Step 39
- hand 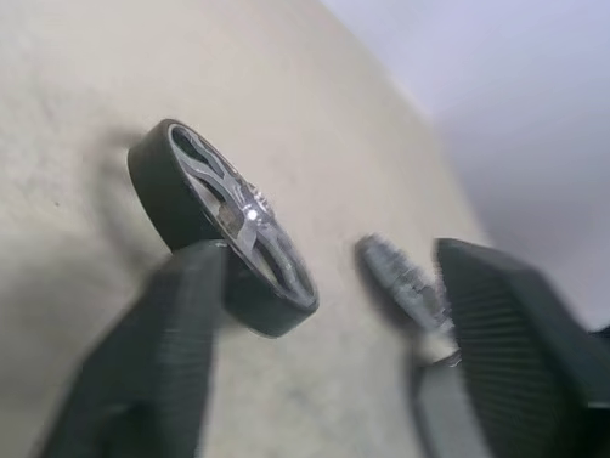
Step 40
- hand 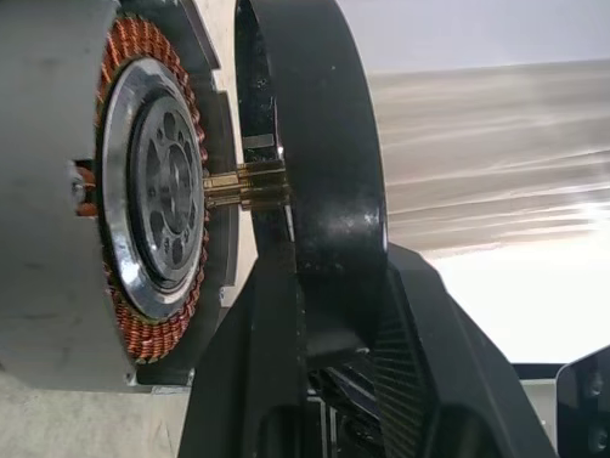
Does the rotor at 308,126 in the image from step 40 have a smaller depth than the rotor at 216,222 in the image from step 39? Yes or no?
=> Yes.
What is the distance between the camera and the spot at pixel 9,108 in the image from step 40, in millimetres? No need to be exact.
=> 64 millimetres.
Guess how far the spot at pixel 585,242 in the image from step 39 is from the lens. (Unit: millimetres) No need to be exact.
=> 899 millimetres.
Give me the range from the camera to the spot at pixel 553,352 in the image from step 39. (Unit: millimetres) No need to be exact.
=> 66 millimetres.
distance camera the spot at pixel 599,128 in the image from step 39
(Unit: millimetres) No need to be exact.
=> 852 millimetres.
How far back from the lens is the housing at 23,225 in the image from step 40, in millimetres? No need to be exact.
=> 64 millimetres.
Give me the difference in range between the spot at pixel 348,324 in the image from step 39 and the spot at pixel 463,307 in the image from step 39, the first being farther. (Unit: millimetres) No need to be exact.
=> 122 millimetres.
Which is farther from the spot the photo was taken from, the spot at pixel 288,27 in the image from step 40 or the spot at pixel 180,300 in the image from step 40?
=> The spot at pixel 180,300 in the image from step 40.
